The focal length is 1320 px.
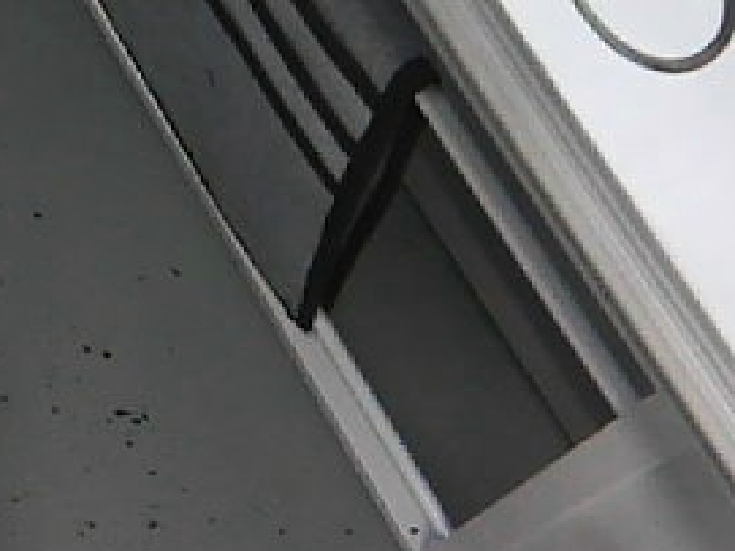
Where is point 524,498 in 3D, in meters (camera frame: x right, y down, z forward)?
(0.066, 0.094, 0.559)

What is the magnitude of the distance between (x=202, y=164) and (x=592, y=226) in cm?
42.4

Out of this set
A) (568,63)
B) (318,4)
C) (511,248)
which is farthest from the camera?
(318,4)

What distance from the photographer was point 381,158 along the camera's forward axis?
1.746ft

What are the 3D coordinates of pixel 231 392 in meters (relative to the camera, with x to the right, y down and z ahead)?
(-0.119, 0.102, 1.157)

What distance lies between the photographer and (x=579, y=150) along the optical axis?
354 mm

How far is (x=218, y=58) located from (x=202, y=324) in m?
0.57

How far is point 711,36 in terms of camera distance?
0.33m

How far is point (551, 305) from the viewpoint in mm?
472

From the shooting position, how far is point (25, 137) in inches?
47.61

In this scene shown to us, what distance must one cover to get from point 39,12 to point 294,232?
0.70 meters

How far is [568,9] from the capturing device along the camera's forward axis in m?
0.35

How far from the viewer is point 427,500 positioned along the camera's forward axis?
708mm

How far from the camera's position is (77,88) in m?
1.23

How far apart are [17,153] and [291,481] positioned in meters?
0.39

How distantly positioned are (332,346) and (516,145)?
1.230 ft

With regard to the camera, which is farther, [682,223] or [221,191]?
[221,191]

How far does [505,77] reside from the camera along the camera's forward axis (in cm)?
36.2

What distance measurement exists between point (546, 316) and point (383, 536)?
682 millimetres

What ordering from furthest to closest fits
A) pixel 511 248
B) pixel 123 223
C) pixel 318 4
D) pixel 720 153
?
pixel 123 223 > pixel 318 4 > pixel 511 248 > pixel 720 153

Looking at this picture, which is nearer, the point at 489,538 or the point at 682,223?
the point at 682,223

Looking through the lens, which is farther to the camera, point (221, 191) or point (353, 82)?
point (221, 191)

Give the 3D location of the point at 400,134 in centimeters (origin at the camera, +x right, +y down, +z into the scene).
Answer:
(1.2, -5.4, 51.5)
